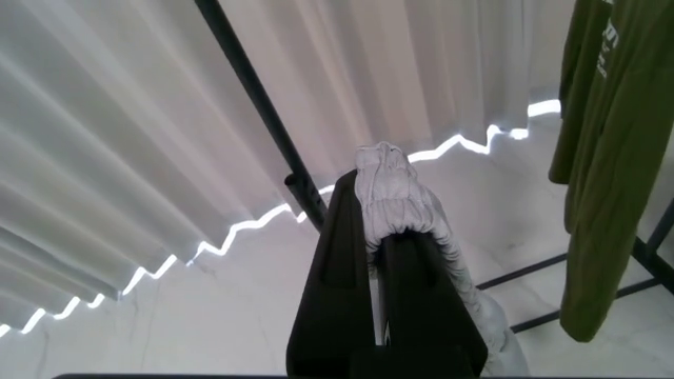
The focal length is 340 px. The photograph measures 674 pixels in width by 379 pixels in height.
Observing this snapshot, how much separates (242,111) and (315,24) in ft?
1.203

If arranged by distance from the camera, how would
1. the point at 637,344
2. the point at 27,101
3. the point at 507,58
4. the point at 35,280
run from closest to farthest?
1. the point at 637,344
2. the point at 27,101
3. the point at 507,58
4. the point at 35,280

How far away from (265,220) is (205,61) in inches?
28.77

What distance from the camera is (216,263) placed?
145.7 centimetres

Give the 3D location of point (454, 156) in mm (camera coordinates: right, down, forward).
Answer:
(504, -138, 1418)

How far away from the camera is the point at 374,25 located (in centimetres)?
107.0

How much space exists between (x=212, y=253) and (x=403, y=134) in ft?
3.193

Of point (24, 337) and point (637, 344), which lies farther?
point (24, 337)

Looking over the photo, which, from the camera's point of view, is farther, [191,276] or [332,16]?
[191,276]

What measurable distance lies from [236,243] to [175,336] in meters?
0.423

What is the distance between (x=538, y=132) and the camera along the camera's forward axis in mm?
1345

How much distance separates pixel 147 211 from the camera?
4.334 ft

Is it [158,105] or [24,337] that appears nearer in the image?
[158,105]

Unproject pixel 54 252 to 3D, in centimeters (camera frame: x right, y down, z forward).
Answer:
(-107.2, 24.2, 129.5)

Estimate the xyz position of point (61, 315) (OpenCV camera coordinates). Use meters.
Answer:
(-1.249, 0.581, 1.549)

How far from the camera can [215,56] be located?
1028 millimetres

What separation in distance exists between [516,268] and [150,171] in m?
1.273

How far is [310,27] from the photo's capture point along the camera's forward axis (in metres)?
1.044

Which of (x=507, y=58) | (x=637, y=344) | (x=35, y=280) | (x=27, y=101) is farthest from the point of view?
(x=35, y=280)

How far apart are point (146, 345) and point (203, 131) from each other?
85.1cm

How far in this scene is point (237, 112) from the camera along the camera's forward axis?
1.153 m

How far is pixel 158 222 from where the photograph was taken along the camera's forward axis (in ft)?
4.488

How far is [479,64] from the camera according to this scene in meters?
1.160
